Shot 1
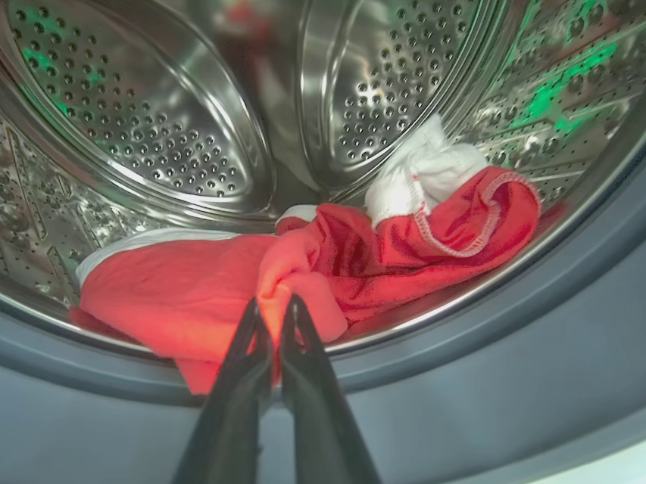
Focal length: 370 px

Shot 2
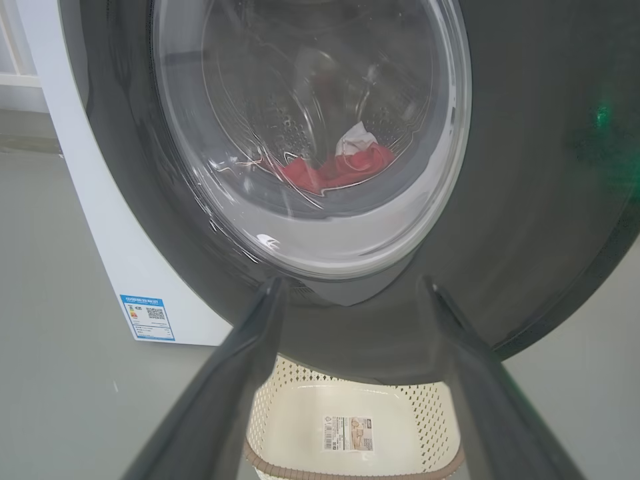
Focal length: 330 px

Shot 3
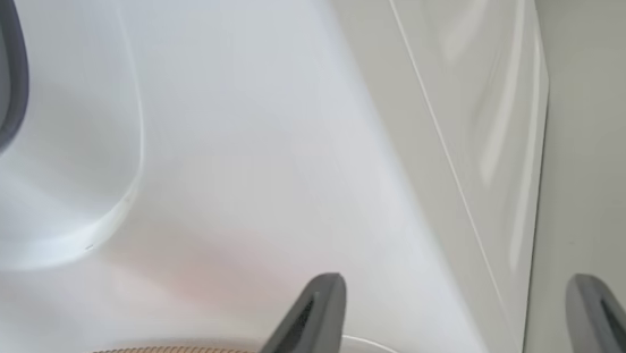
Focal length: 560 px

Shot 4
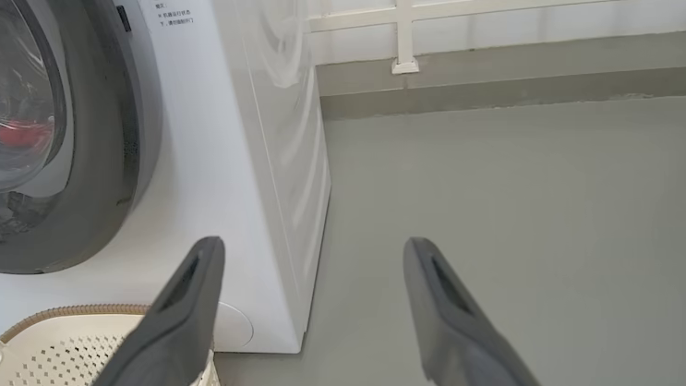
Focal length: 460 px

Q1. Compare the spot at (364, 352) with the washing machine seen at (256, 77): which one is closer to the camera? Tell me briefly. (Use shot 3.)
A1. The washing machine seen at (256, 77).

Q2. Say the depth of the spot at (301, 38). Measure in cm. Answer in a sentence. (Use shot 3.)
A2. That's 21.9cm.

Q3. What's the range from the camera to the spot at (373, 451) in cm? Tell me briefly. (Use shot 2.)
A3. 49.0cm or so.

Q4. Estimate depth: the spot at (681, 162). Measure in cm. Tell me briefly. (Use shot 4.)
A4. Close to 94.6cm.

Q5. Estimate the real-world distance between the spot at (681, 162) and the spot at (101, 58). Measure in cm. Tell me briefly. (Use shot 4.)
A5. approx 104.9cm

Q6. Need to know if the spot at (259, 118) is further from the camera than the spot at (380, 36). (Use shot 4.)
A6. No

